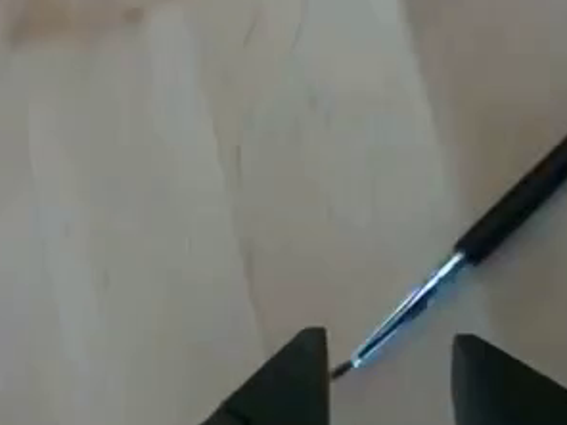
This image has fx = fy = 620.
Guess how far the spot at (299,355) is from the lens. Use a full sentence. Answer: The distance from the camera to the spot at (299,355) is 3.7 inches.
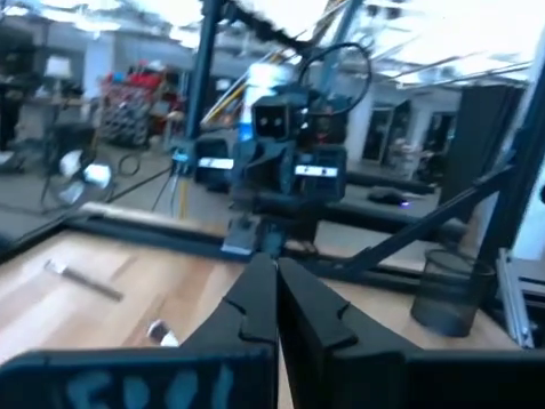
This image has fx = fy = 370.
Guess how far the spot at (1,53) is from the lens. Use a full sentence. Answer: The distance from the camera to the spot at (1,53) is 136.6 inches.
